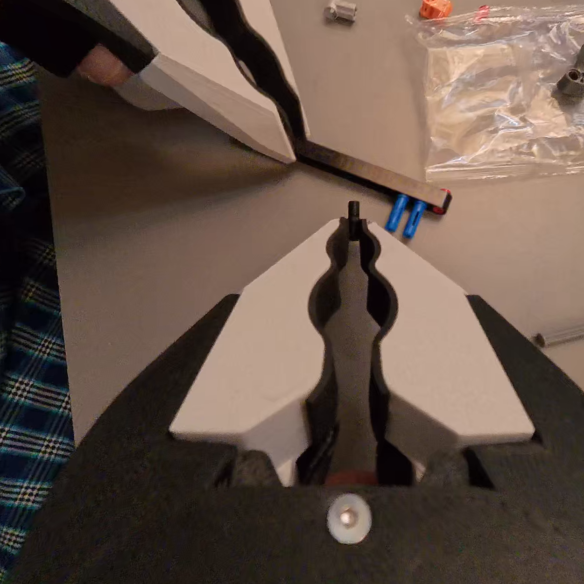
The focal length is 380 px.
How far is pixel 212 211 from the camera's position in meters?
0.173

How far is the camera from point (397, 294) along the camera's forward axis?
0.303ft

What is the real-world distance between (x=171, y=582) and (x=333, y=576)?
19 millimetres

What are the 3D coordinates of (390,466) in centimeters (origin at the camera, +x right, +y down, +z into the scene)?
(3.8, 6.3, 14.1)

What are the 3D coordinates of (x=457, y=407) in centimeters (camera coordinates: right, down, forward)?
(3.0, 2.1, 6.6)

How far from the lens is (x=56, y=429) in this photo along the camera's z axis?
20.4 cm

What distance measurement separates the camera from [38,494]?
0.663 ft

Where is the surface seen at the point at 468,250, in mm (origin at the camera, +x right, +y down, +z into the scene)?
(76, -18, 149)

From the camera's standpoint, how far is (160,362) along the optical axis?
0.272 feet

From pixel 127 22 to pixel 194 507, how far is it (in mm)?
121

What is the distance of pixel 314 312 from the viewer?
0.305 feet

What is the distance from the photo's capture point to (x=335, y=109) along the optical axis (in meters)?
0.172

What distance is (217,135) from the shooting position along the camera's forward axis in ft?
0.589

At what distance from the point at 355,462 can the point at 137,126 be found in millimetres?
177

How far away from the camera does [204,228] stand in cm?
17.1
